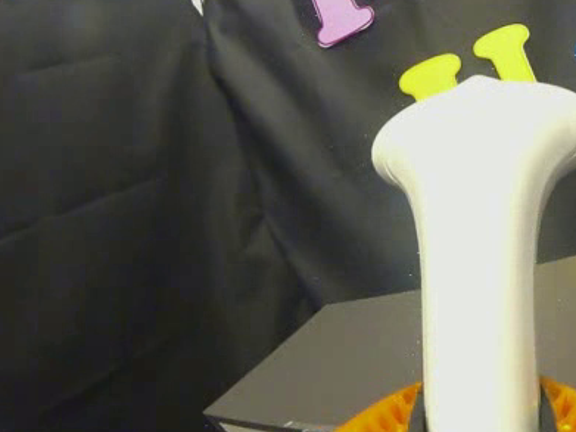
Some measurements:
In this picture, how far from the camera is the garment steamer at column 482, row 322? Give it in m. That's 0.115 meters.
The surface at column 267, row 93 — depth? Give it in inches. Somewhere near 50.6 inches.
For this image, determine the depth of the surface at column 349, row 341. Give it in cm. That's 59.4 centimeters.
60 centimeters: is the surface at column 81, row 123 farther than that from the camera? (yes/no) Yes.
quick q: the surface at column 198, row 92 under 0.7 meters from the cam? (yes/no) No.
